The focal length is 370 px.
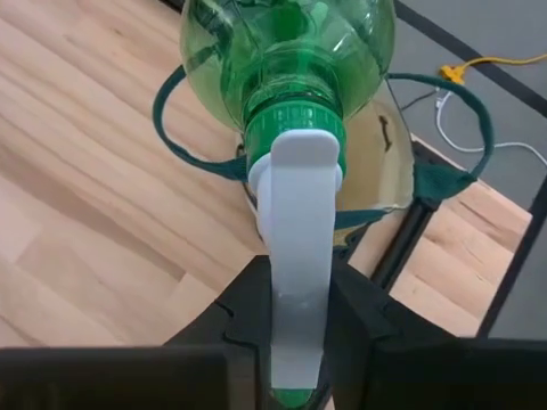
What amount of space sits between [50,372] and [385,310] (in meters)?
0.057

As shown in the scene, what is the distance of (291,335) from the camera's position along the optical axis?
0.094 meters

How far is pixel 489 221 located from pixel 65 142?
500mm

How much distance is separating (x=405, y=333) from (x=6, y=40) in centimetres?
52.7

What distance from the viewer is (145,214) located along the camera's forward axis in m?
0.396

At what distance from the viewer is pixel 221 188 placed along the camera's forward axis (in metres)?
0.414

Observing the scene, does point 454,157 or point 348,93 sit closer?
point 348,93

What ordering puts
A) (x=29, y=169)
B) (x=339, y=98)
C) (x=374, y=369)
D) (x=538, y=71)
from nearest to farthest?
(x=374, y=369)
(x=339, y=98)
(x=29, y=169)
(x=538, y=71)

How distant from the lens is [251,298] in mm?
74

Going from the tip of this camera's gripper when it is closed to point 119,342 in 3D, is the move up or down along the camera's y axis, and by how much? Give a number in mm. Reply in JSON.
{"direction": "down", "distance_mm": 120}

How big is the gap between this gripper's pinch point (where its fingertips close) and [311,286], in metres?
0.019

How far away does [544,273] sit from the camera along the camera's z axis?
4.527 feet

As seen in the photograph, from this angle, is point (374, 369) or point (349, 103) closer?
point (374, 369)

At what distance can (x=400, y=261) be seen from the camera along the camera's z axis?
408 mm

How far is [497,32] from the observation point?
1.576m

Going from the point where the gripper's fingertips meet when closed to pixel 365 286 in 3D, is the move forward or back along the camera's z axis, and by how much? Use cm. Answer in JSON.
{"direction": "back", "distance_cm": 2.6}

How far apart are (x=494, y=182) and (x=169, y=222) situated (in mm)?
1405

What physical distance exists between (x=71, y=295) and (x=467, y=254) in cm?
44.0

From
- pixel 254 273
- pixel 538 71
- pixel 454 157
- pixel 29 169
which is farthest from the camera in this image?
pixel 538 71

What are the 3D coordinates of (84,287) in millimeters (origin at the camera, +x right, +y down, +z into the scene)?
(-195, 86, 371)

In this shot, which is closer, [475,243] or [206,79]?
[206,79]

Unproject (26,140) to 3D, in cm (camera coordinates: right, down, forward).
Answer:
(-27.3, -7.1, 39.3)

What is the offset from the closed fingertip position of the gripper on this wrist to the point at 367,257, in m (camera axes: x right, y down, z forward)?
(0.099, 0.040, 0.306)

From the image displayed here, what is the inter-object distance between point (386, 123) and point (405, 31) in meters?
1.416

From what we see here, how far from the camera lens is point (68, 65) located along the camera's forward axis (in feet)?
1.368

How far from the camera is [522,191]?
144.0 cm

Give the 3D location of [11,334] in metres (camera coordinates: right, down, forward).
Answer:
(-0.261, 0.129, 0.352)
